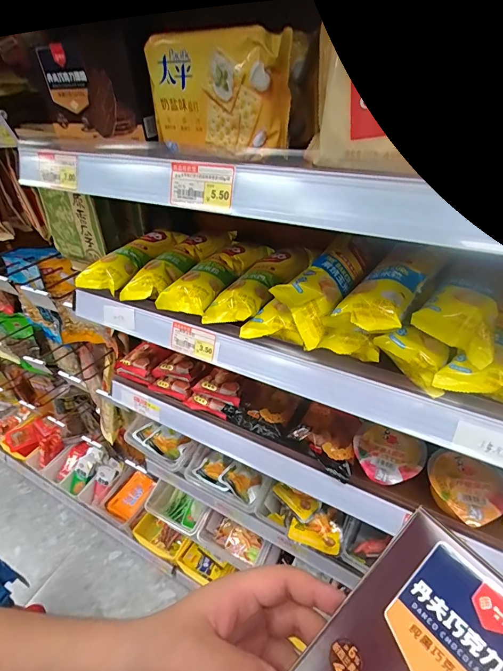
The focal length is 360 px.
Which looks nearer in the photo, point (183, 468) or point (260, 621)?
point (260, 621)

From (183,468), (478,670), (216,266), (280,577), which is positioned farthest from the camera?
(183,468)

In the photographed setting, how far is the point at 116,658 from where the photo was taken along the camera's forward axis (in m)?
0.231

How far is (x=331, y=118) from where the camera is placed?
0.287m

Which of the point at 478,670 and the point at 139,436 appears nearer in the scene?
the point at 478,670

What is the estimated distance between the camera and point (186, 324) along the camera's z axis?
1.573ft

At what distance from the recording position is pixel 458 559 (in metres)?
0.193

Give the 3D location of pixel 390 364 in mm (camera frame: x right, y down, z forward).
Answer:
(147, 30, 383)

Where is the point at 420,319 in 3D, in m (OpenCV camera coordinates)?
(0.161, -0.015, 0.346)

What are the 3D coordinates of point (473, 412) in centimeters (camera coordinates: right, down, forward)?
(21.0, 7.3, 34.5)

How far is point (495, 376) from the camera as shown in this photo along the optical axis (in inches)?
13.24

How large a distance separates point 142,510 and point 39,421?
71.0 cm

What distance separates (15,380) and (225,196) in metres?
1.431

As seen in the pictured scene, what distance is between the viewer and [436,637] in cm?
18.2

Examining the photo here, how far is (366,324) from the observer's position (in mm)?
351

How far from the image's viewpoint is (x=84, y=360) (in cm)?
118.6

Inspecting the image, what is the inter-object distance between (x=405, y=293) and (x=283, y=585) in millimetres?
270

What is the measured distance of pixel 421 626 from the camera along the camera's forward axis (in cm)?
18.6

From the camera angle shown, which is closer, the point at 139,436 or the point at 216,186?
the point at 216,186

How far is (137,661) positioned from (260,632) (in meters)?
0.080

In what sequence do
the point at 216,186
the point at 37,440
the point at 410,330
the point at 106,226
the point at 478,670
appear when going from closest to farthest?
the point at 478,670 < the point at 216,186 < the point at 410,330 < the point at 106,226 < the point at 37,440

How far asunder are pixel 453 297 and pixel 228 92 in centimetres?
27.4

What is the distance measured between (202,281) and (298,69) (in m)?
0.250
